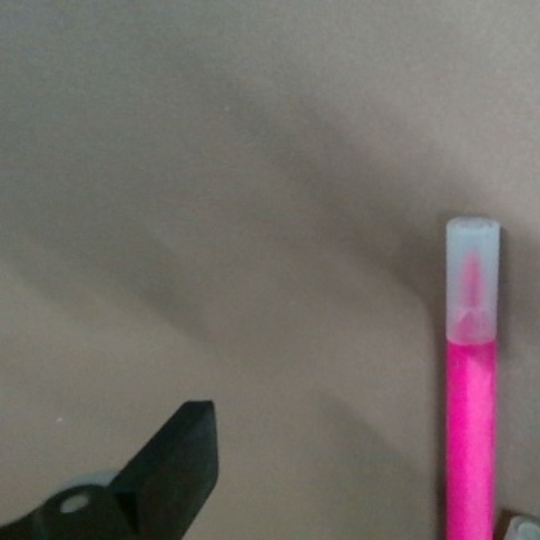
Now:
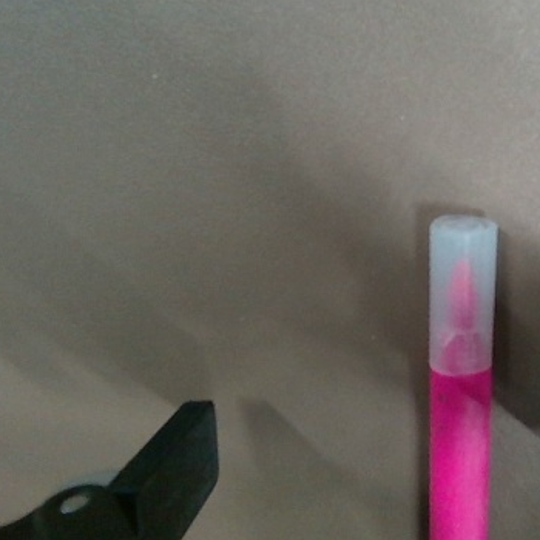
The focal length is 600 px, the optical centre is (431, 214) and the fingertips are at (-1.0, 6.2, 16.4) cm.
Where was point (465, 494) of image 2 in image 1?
[475, 448]
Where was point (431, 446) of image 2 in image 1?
[445, 405]
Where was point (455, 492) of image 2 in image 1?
[467, 448]
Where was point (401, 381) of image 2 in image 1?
[408, 336]
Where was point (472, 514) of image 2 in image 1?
[482, 466]
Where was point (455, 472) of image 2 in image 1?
[466, 429]
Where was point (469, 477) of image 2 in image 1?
[479, 432]
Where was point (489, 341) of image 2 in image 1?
[494, 317]
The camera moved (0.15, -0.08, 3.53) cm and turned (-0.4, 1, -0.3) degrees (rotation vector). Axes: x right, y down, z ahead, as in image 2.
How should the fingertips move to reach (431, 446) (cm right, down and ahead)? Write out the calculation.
Match in image 1: (445, 405)
Lens distortion: small
Corrected for the turn = (445, 405) rotated by (0.4, -1, 0.3) degrees = (434, 400)
Shift in y = 400 − 446 = -46 px
Pixels from centre = 400 − 214 = 186 px
Depth = (focal length × move down − pixels from centre × move ahead) ÷ shift = (600 × (-0.08) − 186 × 3.53) ÷ (-46) = (-48 − 656.58) ÷ (-46) = -704.58 ÷ (-46) = 15.3 cm
Right of the camera = (x − centre x) × depth ÷ focal length = (431 − 431) × 15.3 ÷ 600 = 0.0 cm
Down from the camera = (y − centre y) × depth ÷ focal length = (446 − 214) × 15.3 ÷ 600 = 5.9 cm
From the fingertips = (right, down, depth) − fingertips = (0.0, 5.9, 15.3) − (-1.0, 6.2, 16.4) = (1.0, -0.3, -1.1) cm
Between the fingers? yes
